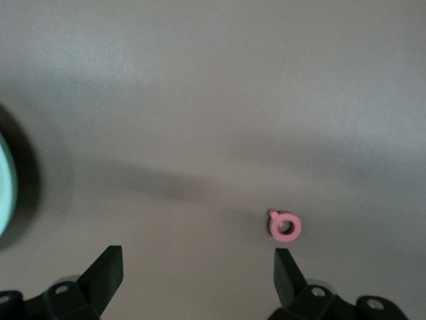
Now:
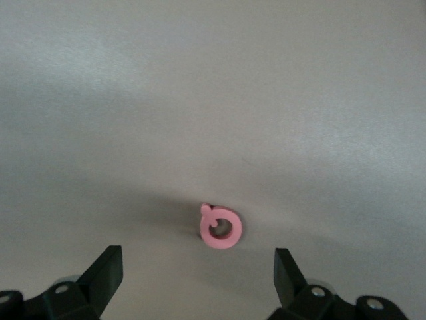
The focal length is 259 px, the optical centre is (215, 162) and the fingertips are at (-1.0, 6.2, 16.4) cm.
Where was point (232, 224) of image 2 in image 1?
[294, 224]
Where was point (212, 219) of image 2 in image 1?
[279, 221]
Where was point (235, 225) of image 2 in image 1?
[296, 224]
